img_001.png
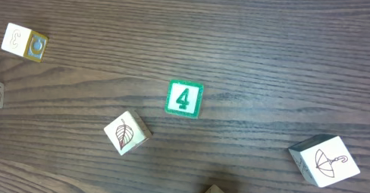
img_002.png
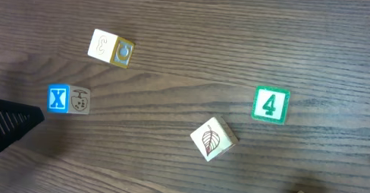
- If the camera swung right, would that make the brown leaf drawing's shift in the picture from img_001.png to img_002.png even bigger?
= no
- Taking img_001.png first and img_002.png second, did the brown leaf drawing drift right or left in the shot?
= right
